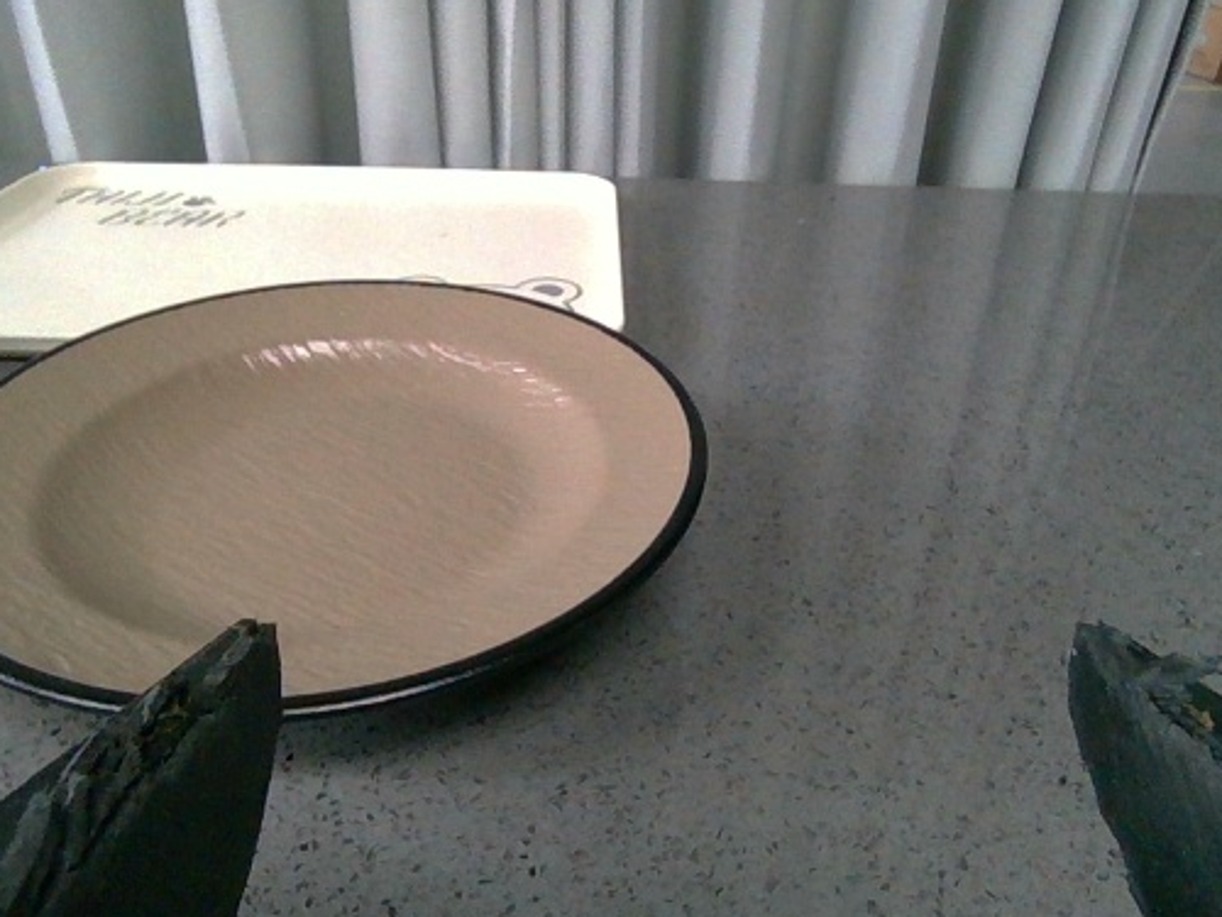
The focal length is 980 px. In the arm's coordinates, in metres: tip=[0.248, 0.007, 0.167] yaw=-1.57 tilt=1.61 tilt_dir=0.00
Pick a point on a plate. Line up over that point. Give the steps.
Plate: pixel (419, 475)
Going straight down, the gripper lands: below the image
Error right in the image ≈ -0.062 m
Error up in the image ≈ 0.202 m
Image right, in the arm's axes = (cos(yaw), sin(yaw)) = (cos(-1.57), sin(-1.57)) = (0.001, -1.000)
Image up, in the arm's axes = (-sin(yaw), cos(yaw)) = (1.000, 0.001)
Move = error right × image right + error up × image up = -0.062 × (0.001, -1.000) + 0.202 × (1.000, 0.001) = (0.202, 0.062) m
New position = tip + move = (0.248, 0.007) + (0.202, 0.062) = (0.450, 0.069) m
Distance to move = √(0.202² + 0.062²) = 0.211 m
Lined up already (within 0.02 m)? 0.211 ≥ 0.02, so no
